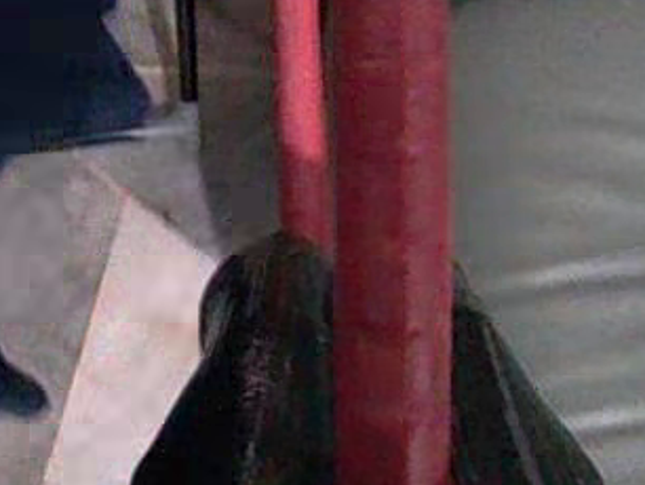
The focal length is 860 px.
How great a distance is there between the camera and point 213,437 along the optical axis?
0.203 ft

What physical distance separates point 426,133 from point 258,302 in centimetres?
2.7

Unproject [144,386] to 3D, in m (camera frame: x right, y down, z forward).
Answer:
(-0.154, 0.124, 0.728)

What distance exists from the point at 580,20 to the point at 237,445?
39.5 cm

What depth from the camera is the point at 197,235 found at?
0.795 metres

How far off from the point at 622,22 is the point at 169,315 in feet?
1.548

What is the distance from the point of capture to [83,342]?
0.735 m

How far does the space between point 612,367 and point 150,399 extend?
0.449 meters

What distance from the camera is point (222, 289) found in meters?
0.081

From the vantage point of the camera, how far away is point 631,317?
38.4 centimetres

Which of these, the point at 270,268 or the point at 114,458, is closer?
the point at 270,268

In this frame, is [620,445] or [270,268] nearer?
[270,268]

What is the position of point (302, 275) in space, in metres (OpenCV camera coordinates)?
(-0.002, 0.003, 0.080)

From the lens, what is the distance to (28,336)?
0.721m

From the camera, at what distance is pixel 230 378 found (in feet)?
0.220

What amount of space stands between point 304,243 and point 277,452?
31 mm

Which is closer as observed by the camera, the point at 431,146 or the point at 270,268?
the point at 431,146

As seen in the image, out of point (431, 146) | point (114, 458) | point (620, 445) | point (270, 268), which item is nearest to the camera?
point (431, 146)

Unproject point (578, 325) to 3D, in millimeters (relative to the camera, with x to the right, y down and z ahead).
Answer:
(111, 36, 381)

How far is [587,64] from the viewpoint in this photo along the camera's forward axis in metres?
0.407

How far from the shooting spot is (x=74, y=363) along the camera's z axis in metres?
0.728

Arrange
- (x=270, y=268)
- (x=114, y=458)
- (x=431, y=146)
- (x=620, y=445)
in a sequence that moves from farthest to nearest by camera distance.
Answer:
(x=114, y=458) > (x=620, y=445) > (x=270, y=268) > (x=431, y=146)
